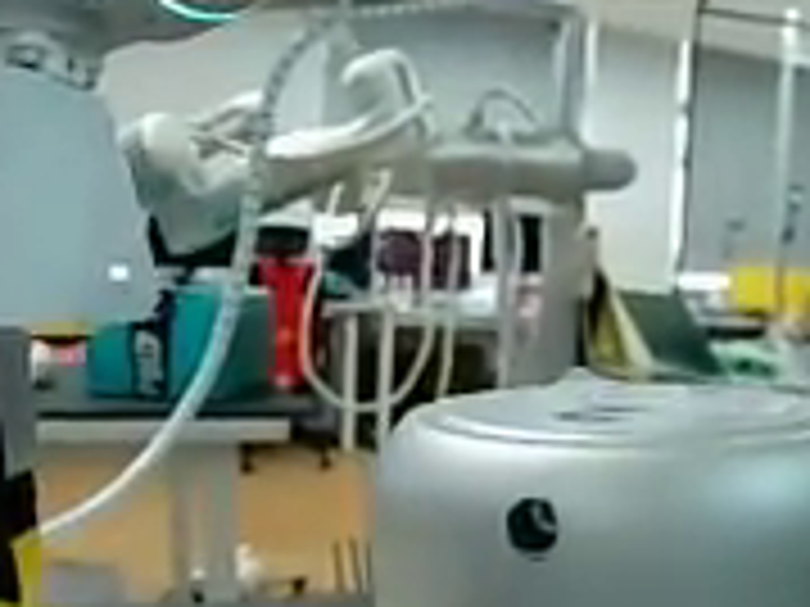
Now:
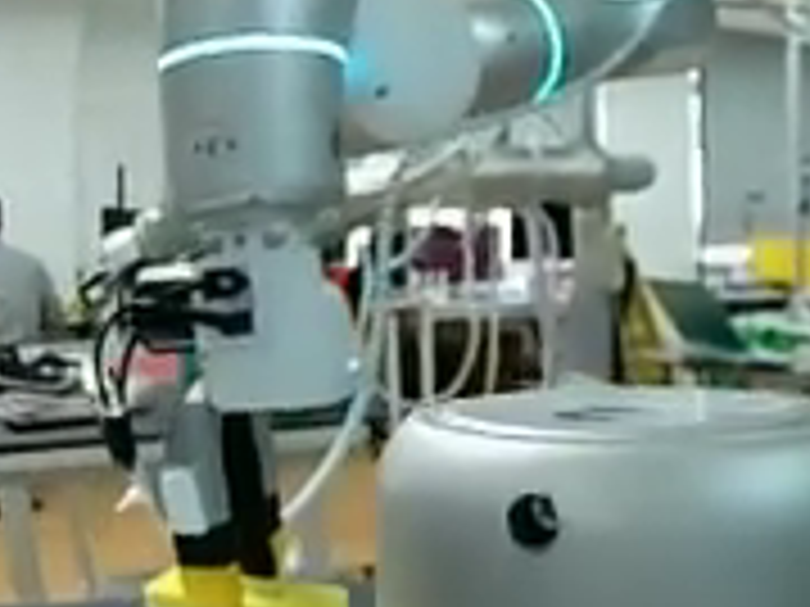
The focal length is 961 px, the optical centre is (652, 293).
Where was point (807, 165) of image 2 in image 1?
[794, 192]
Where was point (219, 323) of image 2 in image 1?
out of view
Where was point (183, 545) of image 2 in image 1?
out of view
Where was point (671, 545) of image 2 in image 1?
moved
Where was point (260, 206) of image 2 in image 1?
out of view
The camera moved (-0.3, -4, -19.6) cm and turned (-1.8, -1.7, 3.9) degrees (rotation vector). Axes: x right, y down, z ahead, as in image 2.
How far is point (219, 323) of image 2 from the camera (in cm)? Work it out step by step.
Match in image 1: out of view, so can't triangulate
Depth by eye ≈ 40.6 cm
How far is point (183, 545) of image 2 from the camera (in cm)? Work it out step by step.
Match in image 1: out of view, so can't triangulate
Depth by eye ≈ 41.7 cm
